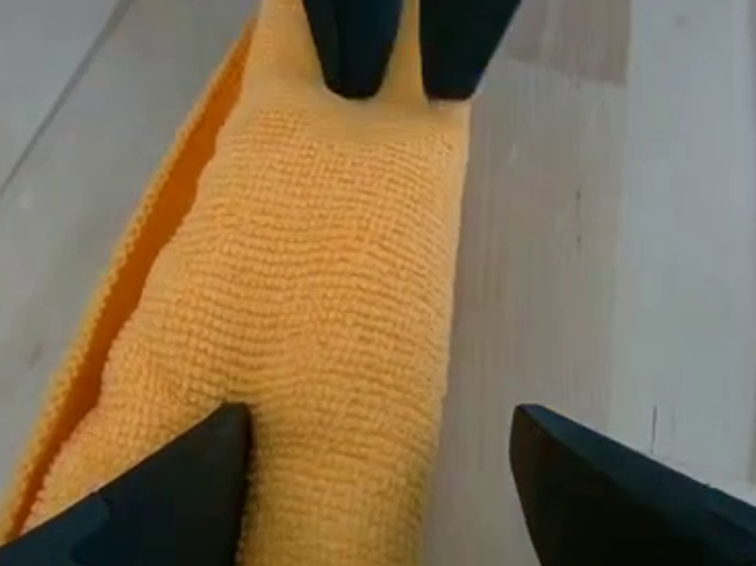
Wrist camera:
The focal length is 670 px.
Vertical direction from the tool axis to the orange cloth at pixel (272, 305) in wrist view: up
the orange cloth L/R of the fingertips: left
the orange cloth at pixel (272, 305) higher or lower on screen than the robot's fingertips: higher
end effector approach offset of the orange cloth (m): 0.007
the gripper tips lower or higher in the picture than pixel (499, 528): higher
